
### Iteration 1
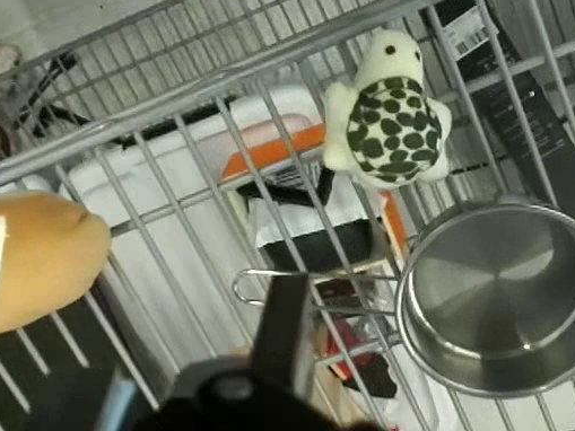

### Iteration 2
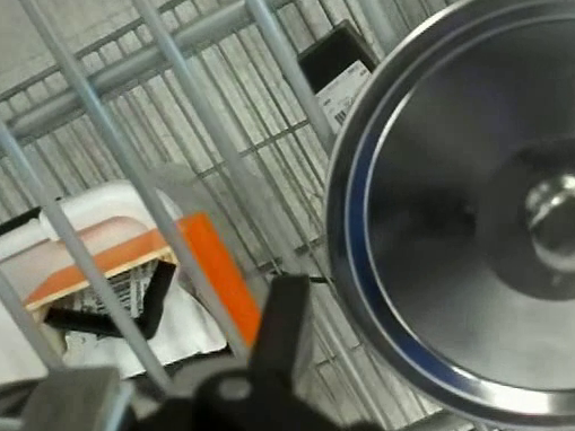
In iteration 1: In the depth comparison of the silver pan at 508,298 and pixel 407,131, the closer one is pixel 407,131.
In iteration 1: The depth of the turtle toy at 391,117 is 33.5 cm.
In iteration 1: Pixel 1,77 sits 107.9 cm from the camera.
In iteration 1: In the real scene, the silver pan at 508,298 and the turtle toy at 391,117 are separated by 11.7 cm, point to point.
